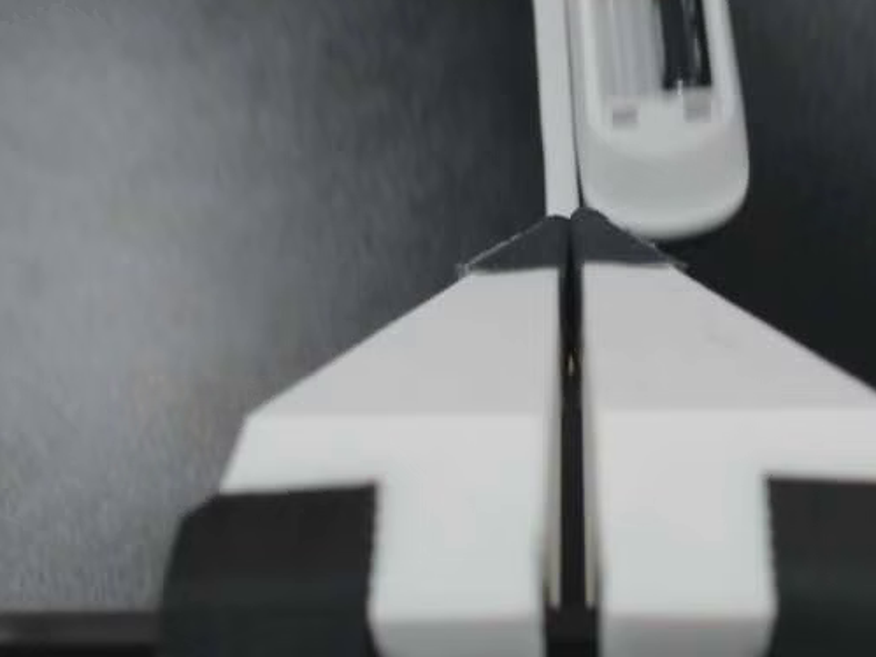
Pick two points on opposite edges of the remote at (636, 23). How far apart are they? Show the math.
True size ≈ 4.3 cm
Endpoints: (572, 29), (729, 16)
Size in the image = √((729 − 572)² + (29 − 16)²) = 158 px
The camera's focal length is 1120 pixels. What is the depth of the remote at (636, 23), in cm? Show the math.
Distance = focal length × true size / size in the image = 1120 × 4.3 / 158 = 30.5 cm
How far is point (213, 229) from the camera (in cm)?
33.0
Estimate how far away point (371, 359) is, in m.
0.080
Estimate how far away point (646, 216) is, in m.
0.311
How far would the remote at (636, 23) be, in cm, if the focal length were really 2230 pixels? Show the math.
Distance = focal length × true size / size in the image = 2230 × 4.3 / 158 = 60.7 cm
